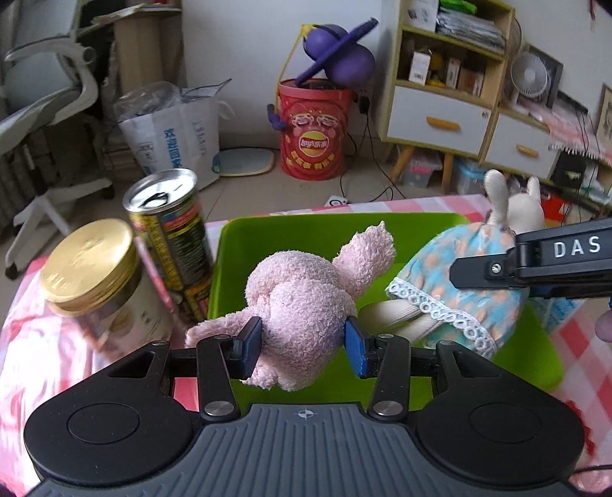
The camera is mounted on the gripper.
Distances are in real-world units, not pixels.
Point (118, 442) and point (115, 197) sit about 117.3 cm from each other.
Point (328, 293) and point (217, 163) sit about 101.6 cm from each other.
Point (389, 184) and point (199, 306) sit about 91.8 cm from each other.
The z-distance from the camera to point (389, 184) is 99.5 cm.
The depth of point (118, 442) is 4.1 cm.
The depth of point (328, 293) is 14.0 cm.
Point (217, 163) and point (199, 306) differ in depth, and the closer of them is point (199, 306).
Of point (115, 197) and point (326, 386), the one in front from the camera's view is point (326, 386).
